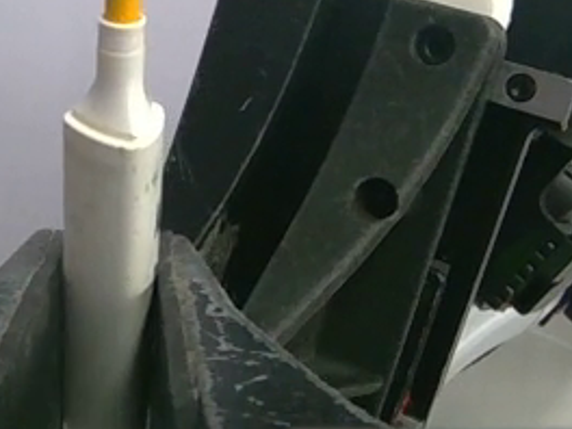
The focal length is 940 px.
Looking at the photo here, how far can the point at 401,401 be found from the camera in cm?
20.4

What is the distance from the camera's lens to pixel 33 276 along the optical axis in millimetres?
113

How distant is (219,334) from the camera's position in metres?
0.099

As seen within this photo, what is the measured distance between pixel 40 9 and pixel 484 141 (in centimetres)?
50.3

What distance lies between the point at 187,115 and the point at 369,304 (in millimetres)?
51

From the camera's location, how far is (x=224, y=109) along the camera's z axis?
18.6cm

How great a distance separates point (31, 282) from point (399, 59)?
0.095 m

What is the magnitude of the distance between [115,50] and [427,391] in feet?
0.443

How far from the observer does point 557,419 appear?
47.97 inches

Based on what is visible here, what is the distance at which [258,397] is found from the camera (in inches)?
3.29

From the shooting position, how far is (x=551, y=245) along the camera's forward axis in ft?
1.091

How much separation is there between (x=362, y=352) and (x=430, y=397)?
0.119 ft

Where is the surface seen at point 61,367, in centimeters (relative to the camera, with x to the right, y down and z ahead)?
(-3.0, 2.0, 12.2)

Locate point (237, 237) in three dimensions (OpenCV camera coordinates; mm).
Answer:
(-10, 4, 186)

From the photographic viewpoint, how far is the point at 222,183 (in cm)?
18.0

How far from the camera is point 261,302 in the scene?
163 mm

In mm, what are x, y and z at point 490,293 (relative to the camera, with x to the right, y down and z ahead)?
(68, 26, 333)
